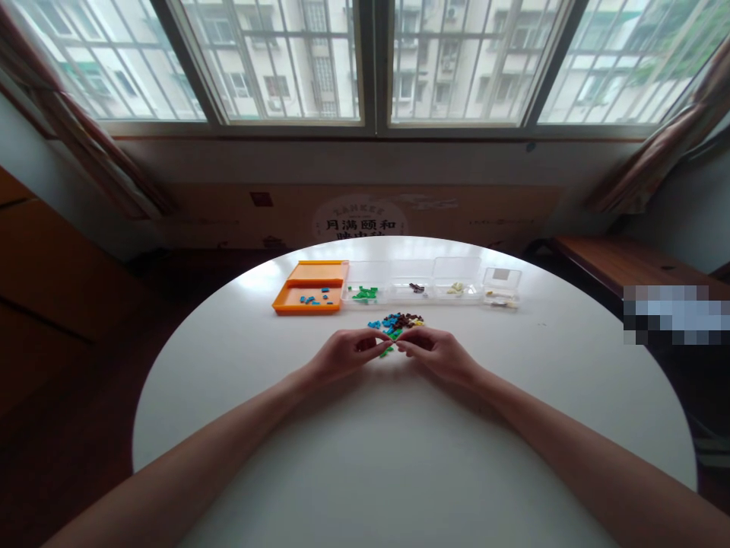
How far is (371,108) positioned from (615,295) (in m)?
1.353

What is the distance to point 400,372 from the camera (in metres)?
0.349

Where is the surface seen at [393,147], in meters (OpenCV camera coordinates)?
(0.130, -0.764, 1.093)

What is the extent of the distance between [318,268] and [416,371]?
0.357 metres

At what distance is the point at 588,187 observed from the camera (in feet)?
3.747

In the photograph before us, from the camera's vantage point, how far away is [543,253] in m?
1.225

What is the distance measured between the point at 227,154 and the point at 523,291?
1.363 meters

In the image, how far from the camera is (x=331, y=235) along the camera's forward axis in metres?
1.427

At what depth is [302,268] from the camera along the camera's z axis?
58.0cm

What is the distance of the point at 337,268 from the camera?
570mm

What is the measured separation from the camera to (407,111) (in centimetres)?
126.4

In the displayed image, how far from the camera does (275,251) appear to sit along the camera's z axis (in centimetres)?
161.1

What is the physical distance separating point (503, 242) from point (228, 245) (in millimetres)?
1675

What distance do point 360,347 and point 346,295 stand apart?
0.166m

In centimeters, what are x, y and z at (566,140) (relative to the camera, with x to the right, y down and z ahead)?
(89.4, -78.0, 100.2)

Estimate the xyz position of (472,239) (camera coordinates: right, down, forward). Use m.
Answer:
(0.649, -0.278, 1.402)

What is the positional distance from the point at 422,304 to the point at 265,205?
120.3cm

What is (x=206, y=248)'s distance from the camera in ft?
5.042
